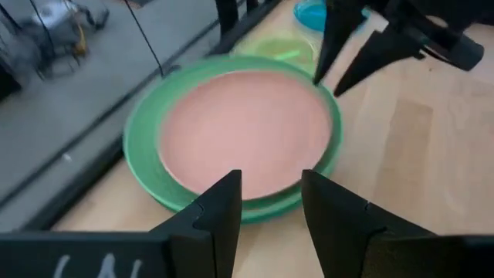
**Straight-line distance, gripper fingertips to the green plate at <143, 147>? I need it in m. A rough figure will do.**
0.21 m

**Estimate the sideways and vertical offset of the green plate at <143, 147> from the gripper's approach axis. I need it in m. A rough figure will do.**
0.13 m to the left and 0.04 m down

